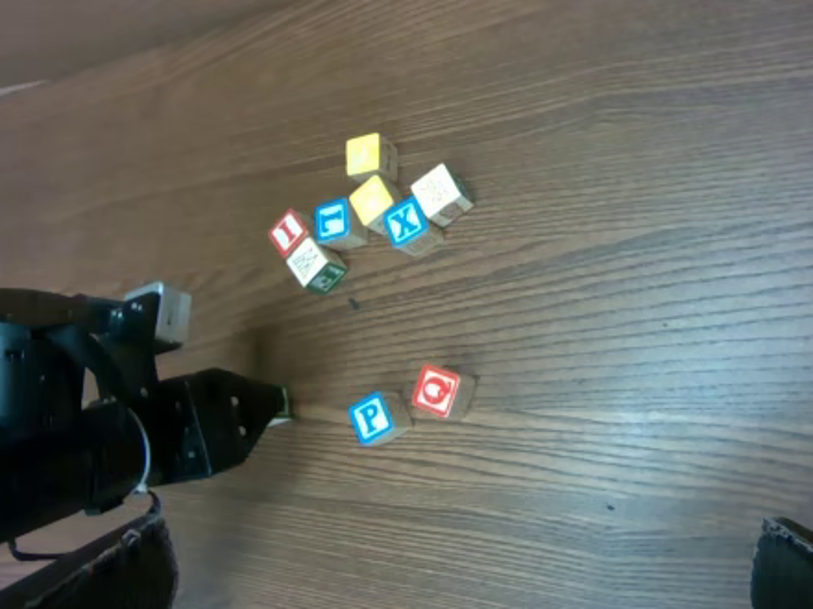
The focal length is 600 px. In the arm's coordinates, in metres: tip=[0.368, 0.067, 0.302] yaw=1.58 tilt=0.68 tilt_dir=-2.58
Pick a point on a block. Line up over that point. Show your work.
Block: pixel (381, 421)
Spot straight below the gripper: (651, 447)
Offset right in the picture ≈ -0.180 m
Offset up in the picture ≈ 0.014 m
Picture right, in the arm's axes = (cos(yaw), sin(yaw)) = (cos(1.58), sin(1.58)) = (-0.009, 1.000)
Picture up, in the arm's axes = (-sin(yaw), cos(yaw)) = (-1.000, -0.009)
Move = offset right × picture right + offset up × picture up = -0.180 × (-0.009, 1.000) + 0.014 × (-1.000, -0.009) = (-0.012, -0.180) m
New position = tip + move = (0.368, 0.067) + (-0.012, -0.180) = (0.356, -0.113) m
Distance to move = √((-0.012)² + (-0.180)²) = 0.180 m
Lined up already (within 0.02 m)? 0.180 ≥ 0.02, so no
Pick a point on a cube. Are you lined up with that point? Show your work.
Cube: pixel (340, 231)
Spot straight below the gripper: (651, 447)
Offset right in the picture ≈ -0.223 m
Offset up in the picture ≈ 0.158 m
Picture right, in the arm's axes = (cos(yaw), sin(yaw)) = (cos(1.58), sin(1.58)) = (-0.009, 1.000)
Picture up, in the arm's axes = (-sin(yaw), cos(yaw)) = (-1.000, -0.009)
Move = offset right × picture right + offset up × picture up = -0.223 × (-0.009, 1.000) + 0.158 × (-1.000, -0.009) = (-0.156, -0.224) m
New position = tip + move = (0.368, 0.067) + (-0.156, -0.224) = (0.212, -0.157) m
Distance to move = √((-0.156)² + (-0.224)²) = 0.273 m
Lined up (within 0.02 m)? 0.273 ≥ 0.02, so no
